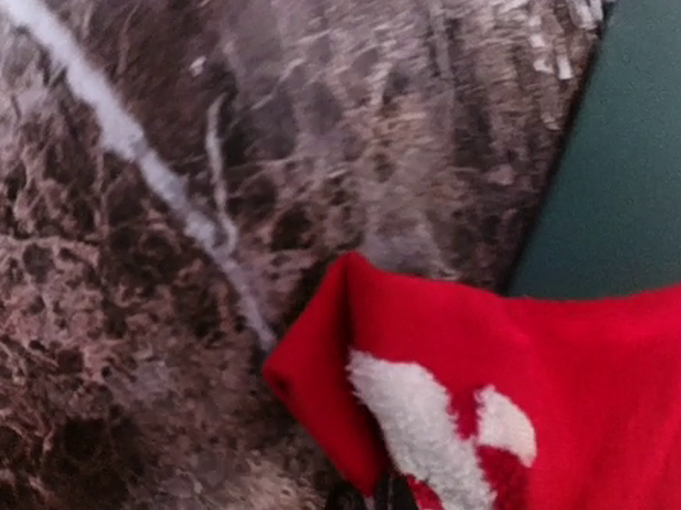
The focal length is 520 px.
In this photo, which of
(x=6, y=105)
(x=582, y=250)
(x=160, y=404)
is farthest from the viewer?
(x=582, y=250)

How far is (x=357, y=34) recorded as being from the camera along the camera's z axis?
0.10 metres

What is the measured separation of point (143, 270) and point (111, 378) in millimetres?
19

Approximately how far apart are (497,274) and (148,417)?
102mm

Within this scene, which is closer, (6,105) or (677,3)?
(6,105)

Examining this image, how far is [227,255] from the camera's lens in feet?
0.30

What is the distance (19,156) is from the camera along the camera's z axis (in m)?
0.07

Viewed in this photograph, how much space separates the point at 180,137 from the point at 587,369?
0.253 ft

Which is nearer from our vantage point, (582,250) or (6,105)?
(6,105)

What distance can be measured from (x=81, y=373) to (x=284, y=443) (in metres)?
0.05

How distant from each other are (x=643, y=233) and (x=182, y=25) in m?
0.12

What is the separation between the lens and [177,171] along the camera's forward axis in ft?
0.28

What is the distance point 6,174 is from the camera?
6.6cm

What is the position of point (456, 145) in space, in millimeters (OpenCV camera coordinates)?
(29, -27, 127)

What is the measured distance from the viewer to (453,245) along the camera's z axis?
0.430 feet

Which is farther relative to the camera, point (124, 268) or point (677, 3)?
point (677, 3)

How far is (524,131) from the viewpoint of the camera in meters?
0.15

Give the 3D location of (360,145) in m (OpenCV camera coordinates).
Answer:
(0.004, -0.023, 0.108)

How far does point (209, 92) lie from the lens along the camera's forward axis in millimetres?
85

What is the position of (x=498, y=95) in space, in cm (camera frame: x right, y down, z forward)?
(4.4, -4.4, 13.7)

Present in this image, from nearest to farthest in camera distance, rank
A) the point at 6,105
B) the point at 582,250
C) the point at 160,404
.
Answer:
the point at 6,105, the point at 160,404, the point at 582,250

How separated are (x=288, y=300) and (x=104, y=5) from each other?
0.06 meters

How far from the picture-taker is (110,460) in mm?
82
